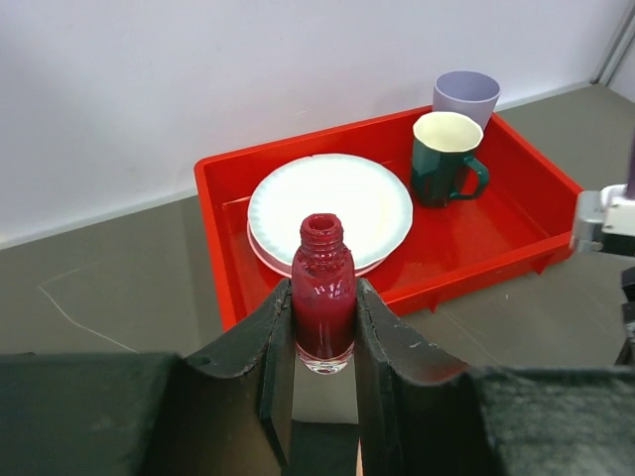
If you measured straight from the point at column 256, row 69 to the point at column 519, row 244 with a ruler, what would you get? Use centimetres. Answer: roughly 42.5 cm
Where along the depth axis is the point at column 365, row 204, counting from the camera? Use centimetres. Answer: roughly 51.8 cm
Does the camera see the point at column 553, row 401 at a greater distance than the point at column 519, row 244? Return a boolean. Answer: false
What's the distance from my viewpoint to the point at column 165, row 238? Use centimetres. Answer: roughly 54.3 cm
Depth estimate for the point at column 293, row 217, please. Use centimetres. Answer: roughly 50.7 cm
